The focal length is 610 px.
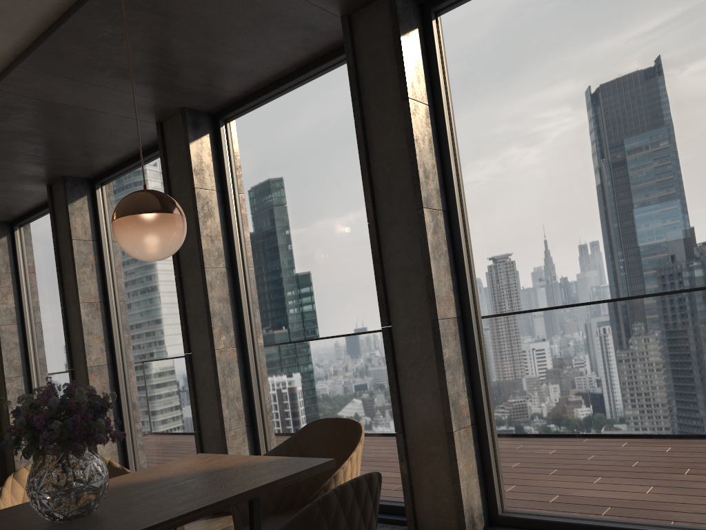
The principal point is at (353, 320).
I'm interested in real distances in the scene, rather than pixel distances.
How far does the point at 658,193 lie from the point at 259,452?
10.5ft

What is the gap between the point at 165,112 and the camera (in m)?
4.54

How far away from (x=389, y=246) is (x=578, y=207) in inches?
40.0

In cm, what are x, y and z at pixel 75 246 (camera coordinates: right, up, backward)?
(-260, 69, -570)

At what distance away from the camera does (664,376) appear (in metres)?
2.82

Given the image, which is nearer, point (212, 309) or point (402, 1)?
point (402, 1)

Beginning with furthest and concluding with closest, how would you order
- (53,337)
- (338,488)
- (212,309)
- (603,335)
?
(53,337) > (212,309) > (603,335) > (338,488)

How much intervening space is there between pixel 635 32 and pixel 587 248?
1003 millimetres

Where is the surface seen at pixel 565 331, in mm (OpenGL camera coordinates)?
(1082, -55, -3108)

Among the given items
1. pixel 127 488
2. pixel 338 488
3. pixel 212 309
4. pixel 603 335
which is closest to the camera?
pixel 338 488

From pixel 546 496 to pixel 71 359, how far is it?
4.63 metres

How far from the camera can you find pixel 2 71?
372 cm

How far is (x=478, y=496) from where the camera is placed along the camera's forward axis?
3343mm

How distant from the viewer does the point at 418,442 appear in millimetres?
3395

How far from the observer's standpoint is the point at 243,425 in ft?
15.0

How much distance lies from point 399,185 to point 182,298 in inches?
83.4

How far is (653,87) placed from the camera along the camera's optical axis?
109 inches

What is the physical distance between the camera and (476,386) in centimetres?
340

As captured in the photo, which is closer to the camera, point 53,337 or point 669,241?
point 669,241

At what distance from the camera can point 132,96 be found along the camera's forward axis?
4.20 m

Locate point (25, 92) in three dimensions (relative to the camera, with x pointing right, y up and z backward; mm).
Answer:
(-2112, 1475, -3930)

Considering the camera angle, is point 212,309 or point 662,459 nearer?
point 662,459

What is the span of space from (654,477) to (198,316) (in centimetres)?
320
